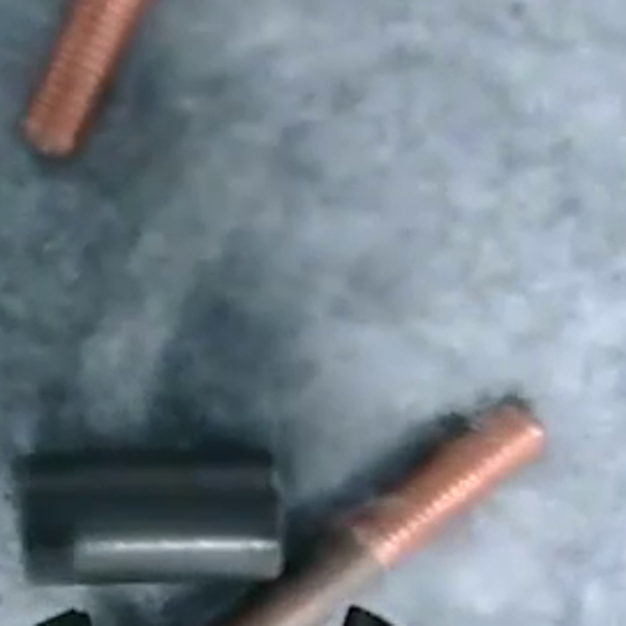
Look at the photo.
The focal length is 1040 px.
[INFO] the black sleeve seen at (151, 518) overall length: 0.03m
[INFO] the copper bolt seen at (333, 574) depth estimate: 0.14m
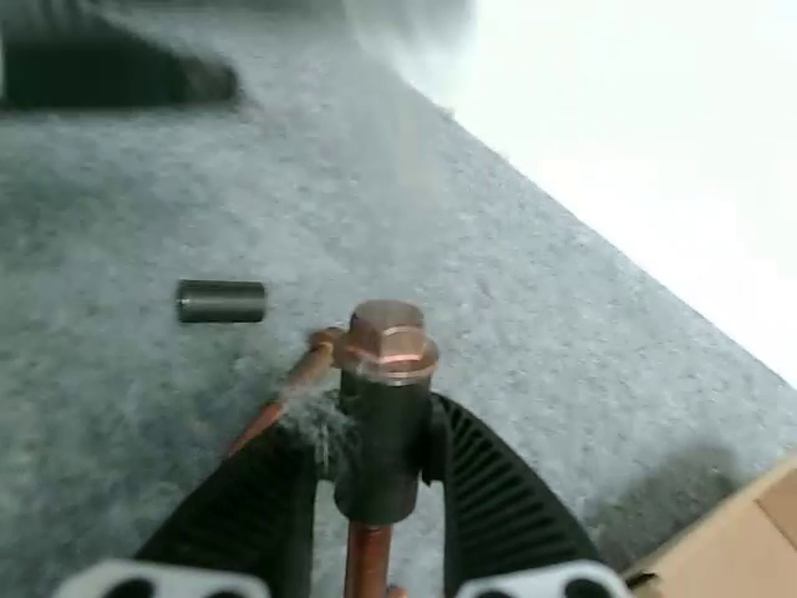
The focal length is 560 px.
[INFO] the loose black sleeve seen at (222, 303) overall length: 0.03m
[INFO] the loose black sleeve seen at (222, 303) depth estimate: 0.22m
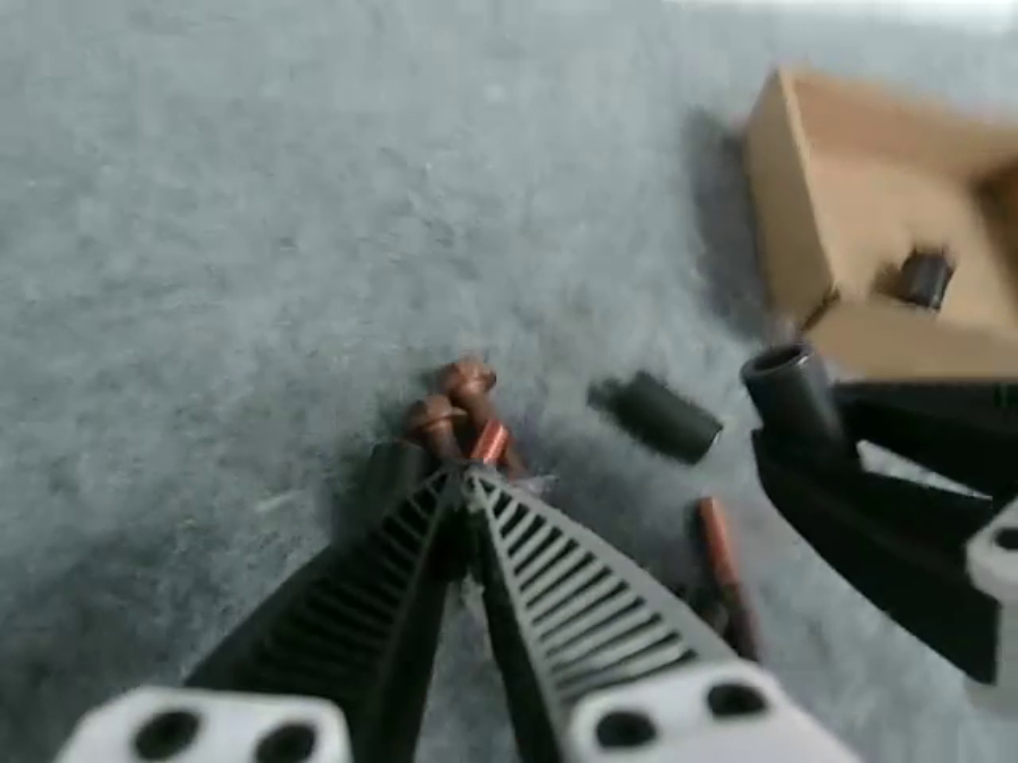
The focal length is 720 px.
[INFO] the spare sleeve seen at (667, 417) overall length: 0.04m
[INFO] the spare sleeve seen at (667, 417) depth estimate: 0.23m
